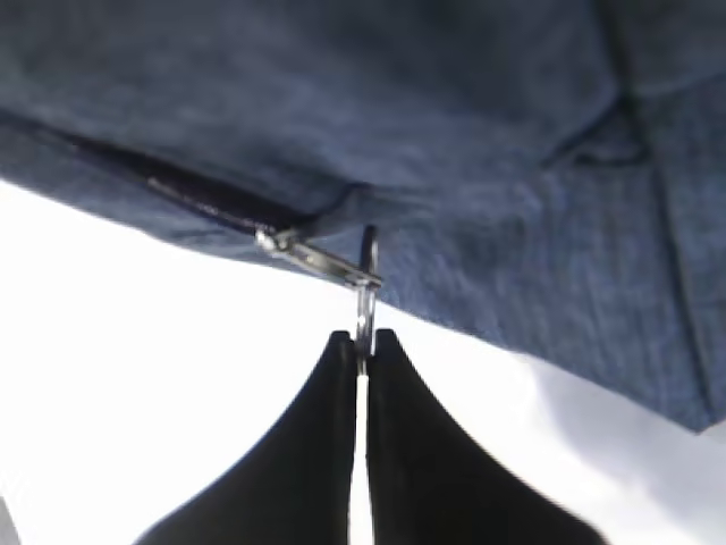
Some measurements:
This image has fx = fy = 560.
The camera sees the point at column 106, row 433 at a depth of 255mm.
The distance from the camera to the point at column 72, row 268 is 312mm.
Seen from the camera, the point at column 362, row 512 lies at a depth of 168mm.
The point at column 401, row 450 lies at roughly 75mm from the camera.
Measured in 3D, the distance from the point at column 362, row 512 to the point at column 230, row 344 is 85mm.
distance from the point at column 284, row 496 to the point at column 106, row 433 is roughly 226mm
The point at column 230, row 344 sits 221mm from the camera.
